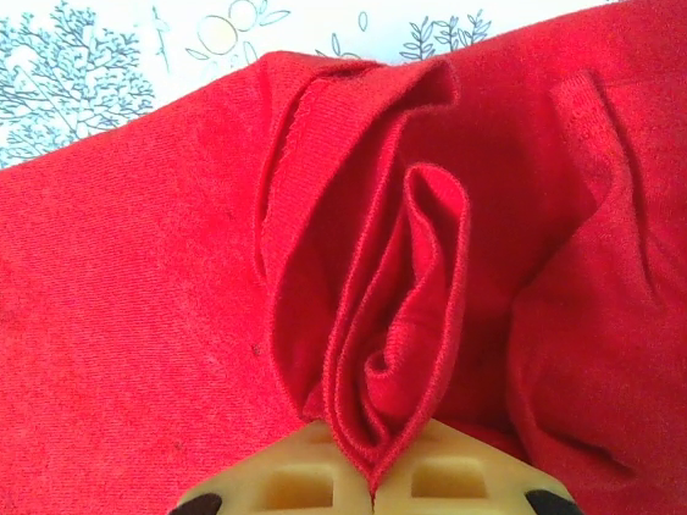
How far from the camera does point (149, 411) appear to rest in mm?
123

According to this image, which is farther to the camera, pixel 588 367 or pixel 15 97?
pixel 15 97

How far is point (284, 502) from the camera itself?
0.235 feet

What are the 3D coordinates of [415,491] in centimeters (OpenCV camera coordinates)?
(1.0, 3.4, 6.8)

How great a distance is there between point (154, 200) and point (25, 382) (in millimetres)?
58

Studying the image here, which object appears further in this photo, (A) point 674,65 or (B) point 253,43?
(B) point 253,43

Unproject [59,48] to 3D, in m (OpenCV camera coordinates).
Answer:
(-0.087, -0.064, 0.148)

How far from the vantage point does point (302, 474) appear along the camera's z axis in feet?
0.236

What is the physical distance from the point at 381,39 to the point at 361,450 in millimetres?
124

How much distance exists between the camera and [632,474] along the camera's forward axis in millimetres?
119

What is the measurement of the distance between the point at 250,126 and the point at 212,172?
0.015 meters

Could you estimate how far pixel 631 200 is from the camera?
11.9cm

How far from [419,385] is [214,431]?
6.7cm

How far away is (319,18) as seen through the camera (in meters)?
0.148

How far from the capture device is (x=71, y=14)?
14.8 centimetres

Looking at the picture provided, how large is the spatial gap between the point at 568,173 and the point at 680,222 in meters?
0.031

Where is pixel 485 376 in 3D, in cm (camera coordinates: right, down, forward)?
(3.7, 3.1, 12.3)

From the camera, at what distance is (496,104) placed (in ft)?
0.400

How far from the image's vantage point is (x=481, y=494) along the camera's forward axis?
0.066 metres

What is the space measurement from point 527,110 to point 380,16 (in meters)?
0.057

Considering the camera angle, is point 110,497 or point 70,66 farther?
point 70,66
